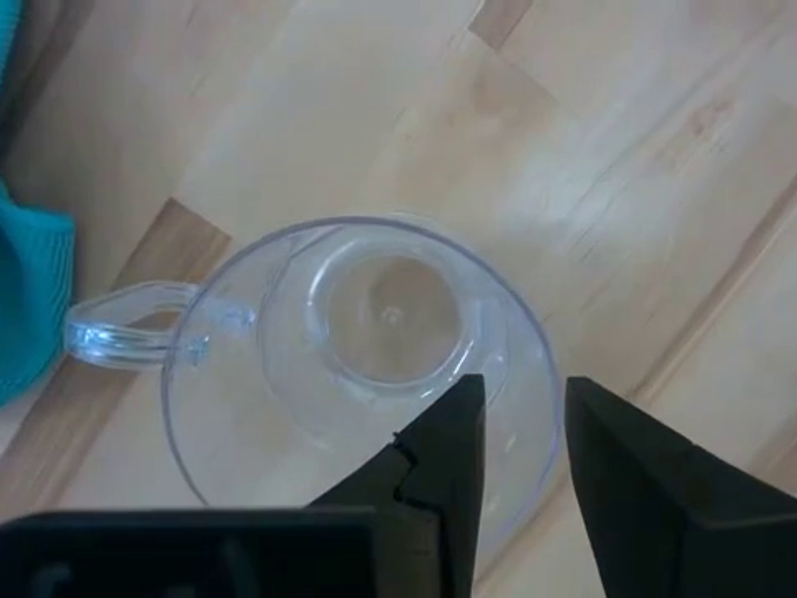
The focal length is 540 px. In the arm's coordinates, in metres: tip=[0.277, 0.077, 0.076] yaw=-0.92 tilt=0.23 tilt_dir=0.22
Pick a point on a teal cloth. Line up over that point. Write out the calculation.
Teal cloth: pixel (5, 241)
Where the gripper would land: (487, 331)
Offset right in the picture ≈ -0.138 m
Offset up in the picture ≈ 0.031 m
Picture right, in the arm's axes = (cos(yaw), sin(yaw)) = (cos(-0.92), sin(-0.92)) = (0.606, -0.796)
Picture up, in the arm's axes = (-sin(yaw), cos(yaw)) = (0.796, 0.606)
Move = offset right × picture right + offset up × picture up = -0.138 × (0.606, -0.796) + 0.031 × (0.796, 0.606) = (-0.059, 0.129) m
New position = tip + move = (0.277, 0.077) + (-0.059, 0.129) = (0.218, 0.206) m
Distance to move = √((-0.059)² + 0.129²) = 0.142 m
Lined up before the move (within 0.02 m)? 0.142 ≥ 0.02, so no
